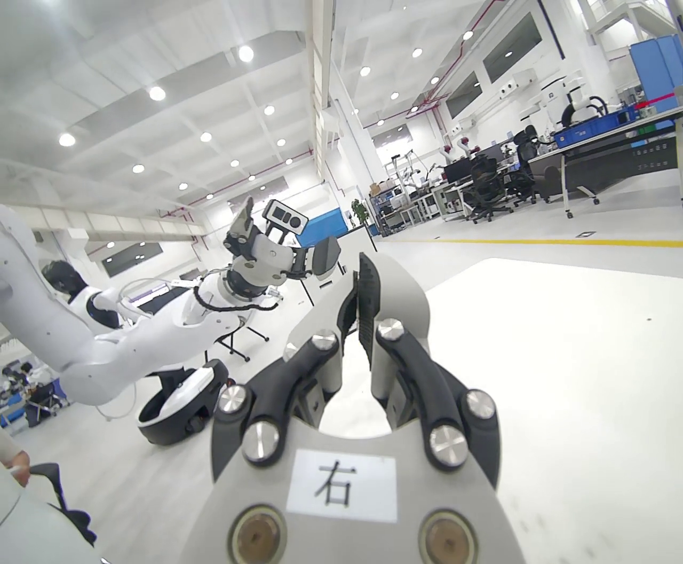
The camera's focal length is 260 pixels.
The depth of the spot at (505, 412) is 25.6 cm.
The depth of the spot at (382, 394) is 9.1 cm.
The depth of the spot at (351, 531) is 4.3 cm.
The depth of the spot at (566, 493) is 16.8 cm.
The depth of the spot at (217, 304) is 39.6 cm.
